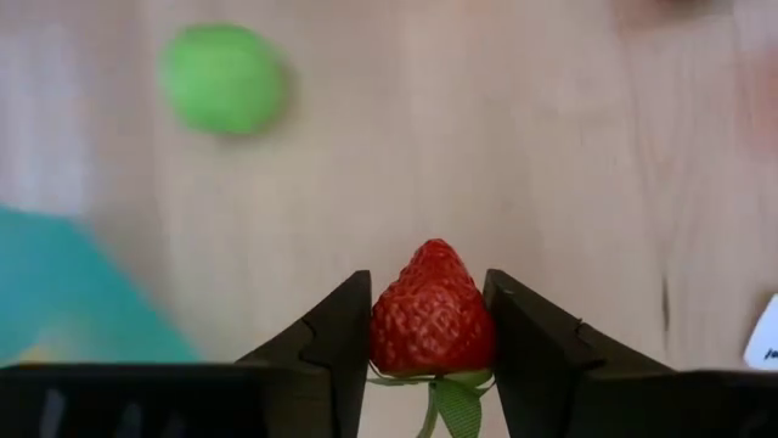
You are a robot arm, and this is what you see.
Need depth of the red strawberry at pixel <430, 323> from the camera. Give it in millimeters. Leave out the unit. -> 79
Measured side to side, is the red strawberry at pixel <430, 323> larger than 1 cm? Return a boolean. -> true
